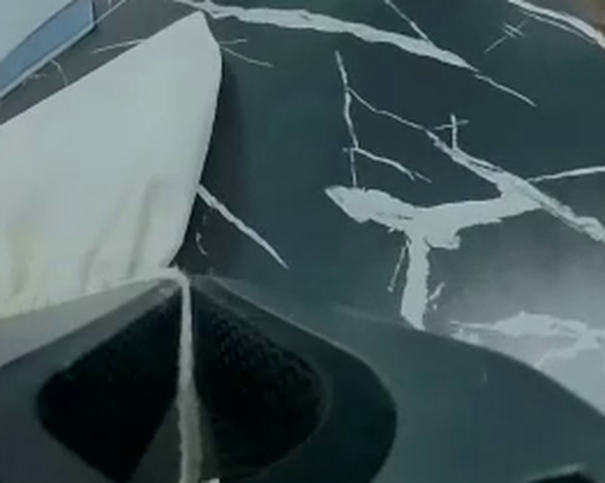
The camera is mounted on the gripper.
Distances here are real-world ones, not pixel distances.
What is the direct line distance between the point at x=375, y=174 and the point at x=151, y=303? Answer: 11.4 cm
Of the point at x=259, y=239 and the point at x=287, y=315, which sits deeper in the scene? Answer: the point at x=259, y=239
Is it the point at x=310, y=165 or the point at x=345, y=303 that's closer to the camera? Answer: the point at x=345, y=303
Which is the closer of the two, the point at x=151, y=303 or the point at x=375, y=174? Answer: the point at x=151, y=303
Checking: how far is the point at x=428, y=112 from my camera right now? Answer: 17.0 cm
What distance is there between the point at x=428, y=112 and the point at x=287, y=315? Answer: 12.9 cm
How far apart are the point at x=345, y=303 and the point at x=259, y=239 in real space, point to point? Answer: 4.9 cm
